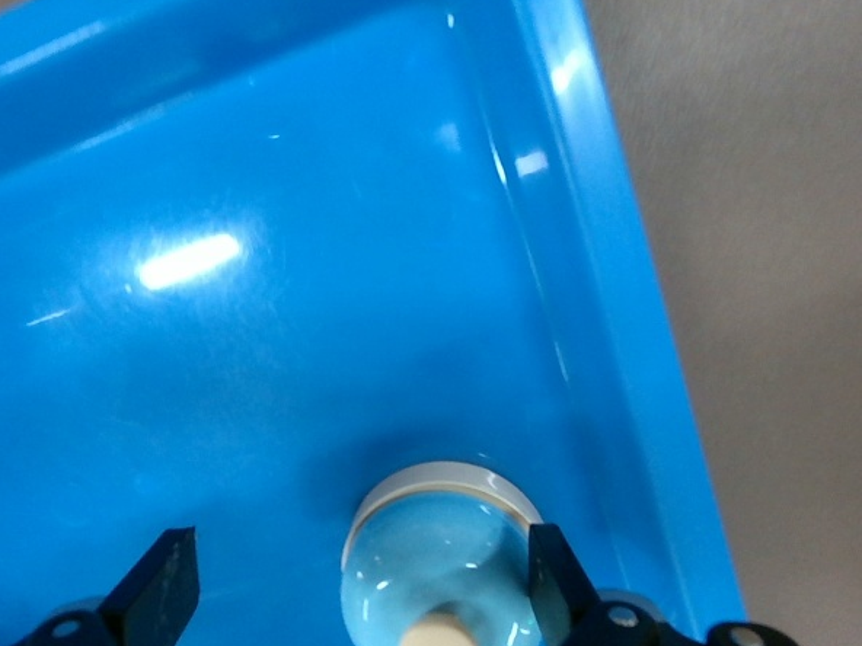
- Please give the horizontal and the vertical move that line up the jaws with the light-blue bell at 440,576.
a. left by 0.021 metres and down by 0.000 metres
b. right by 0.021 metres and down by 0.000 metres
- b
